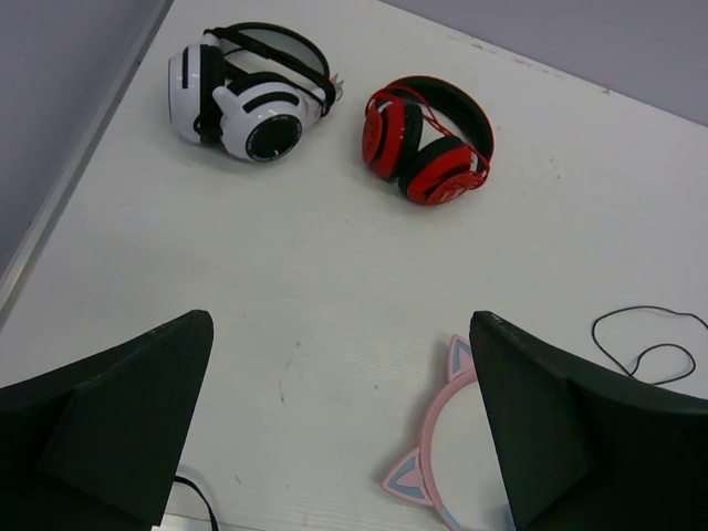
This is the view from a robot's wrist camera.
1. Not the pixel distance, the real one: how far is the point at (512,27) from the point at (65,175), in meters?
0.623 m
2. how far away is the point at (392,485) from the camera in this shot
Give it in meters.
0.416 m
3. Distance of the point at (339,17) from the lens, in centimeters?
59.1 cm
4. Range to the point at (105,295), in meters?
0.416 m
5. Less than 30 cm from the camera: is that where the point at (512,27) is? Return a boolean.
false
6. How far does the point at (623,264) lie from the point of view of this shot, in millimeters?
566 mm
